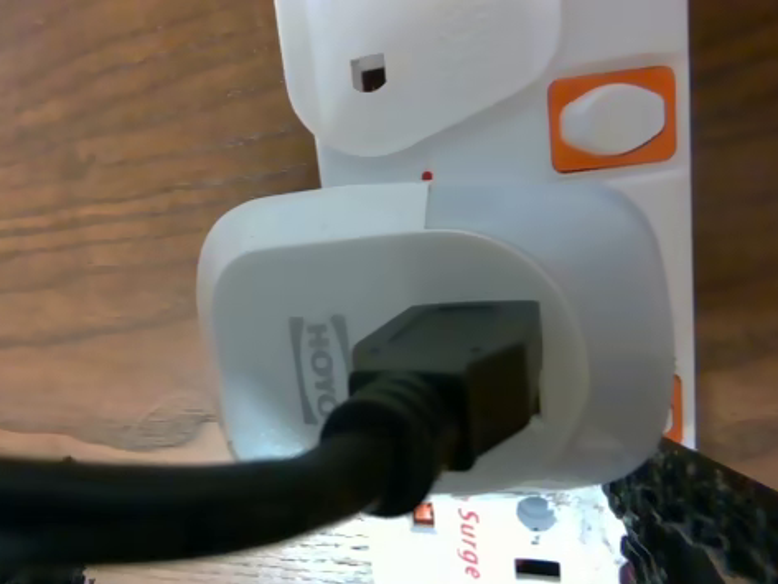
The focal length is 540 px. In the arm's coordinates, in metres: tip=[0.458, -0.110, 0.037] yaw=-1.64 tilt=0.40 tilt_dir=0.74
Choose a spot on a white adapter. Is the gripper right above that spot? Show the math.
White adapter: pixel (325, 258)
Where the gripper would land: (382, 403)
Offset right in the picture ~ 0.005 m (as if seen from straight overhead; perspective puts the point's pixel left of the landing spot)
Offset up in the picture ~ 0.042 m
Picture right, in the arm's axes = (cos(yaw), sin(yaw)) = (cos(-1.64), sin(-1.64)) = (-0.069, -0.998)
Picture up, in the arm's axes = (-sin(yaw), cos(yaw)) = (0.998, -0.069)
Move = offset right * picture right + offset up * picture up = 0.005 * (-0.069, -0.998) + 0.042 * (0.998, -0.069) = (0.042, -0.008) m
New position = tip + move = (0.458, -0.110) + (0.042, -0.008) = (0.500, -0.118) m
Distance to move = sqrt(0.042**2 + (-0.008)**2) = 0.043 m
Lined up (within 0.02 m)? 0.043 >= 0.02, so no
